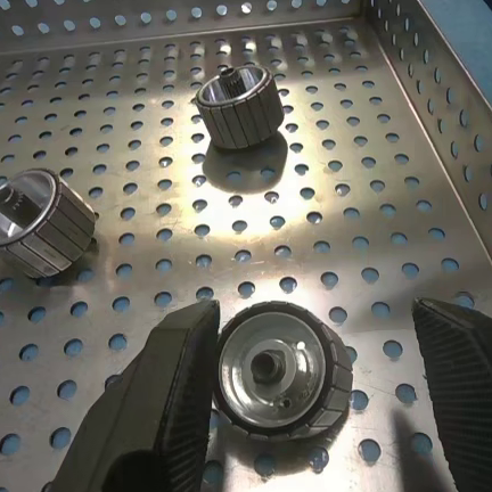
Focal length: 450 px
What's the grasp width for the metal roller at (239, 103) in centimetres?
3.3
